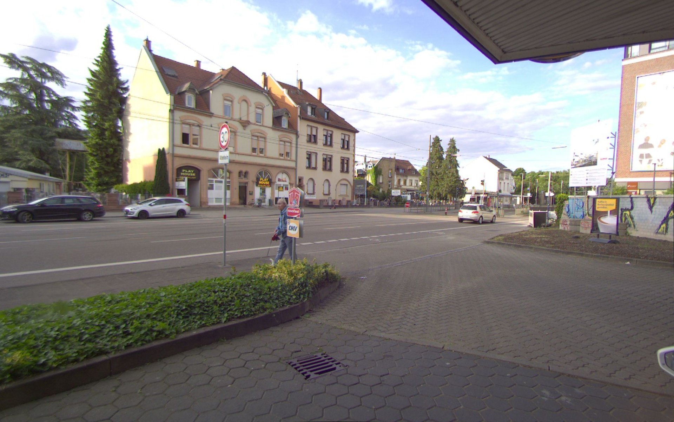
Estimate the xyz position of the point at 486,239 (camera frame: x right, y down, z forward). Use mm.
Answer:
(5935, 1019, 14006)

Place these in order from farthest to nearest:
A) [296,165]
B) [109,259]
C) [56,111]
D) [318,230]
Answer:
[56,111] > [296,165] > [318,230] > [109,259]

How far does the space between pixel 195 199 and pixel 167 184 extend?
3.92 m

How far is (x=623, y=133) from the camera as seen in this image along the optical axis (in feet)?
107

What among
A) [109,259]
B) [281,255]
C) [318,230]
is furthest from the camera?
[318,230]

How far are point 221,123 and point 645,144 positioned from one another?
1524 inches

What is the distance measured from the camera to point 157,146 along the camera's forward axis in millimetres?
31879

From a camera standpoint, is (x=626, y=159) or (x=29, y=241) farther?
(x=626, y=159)

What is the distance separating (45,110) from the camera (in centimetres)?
6342

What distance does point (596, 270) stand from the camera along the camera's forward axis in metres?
7.81

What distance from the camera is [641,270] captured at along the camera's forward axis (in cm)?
762

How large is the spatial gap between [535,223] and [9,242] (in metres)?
23.7

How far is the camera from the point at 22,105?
6324 cm

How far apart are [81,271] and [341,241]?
840 cm

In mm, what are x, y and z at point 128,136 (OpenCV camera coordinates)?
(-23530, -8215, 38550)

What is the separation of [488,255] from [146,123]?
118 ft

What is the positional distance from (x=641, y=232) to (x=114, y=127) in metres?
47.4

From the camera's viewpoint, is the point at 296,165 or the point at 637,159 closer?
the point at 637,159

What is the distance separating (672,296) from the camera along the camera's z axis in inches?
220

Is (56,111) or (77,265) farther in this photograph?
(56,111)

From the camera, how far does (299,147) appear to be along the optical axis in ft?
148

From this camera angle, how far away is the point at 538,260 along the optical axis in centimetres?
921

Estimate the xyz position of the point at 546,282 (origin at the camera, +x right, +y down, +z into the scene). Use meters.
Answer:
(4.02, 1.28, 6.72)
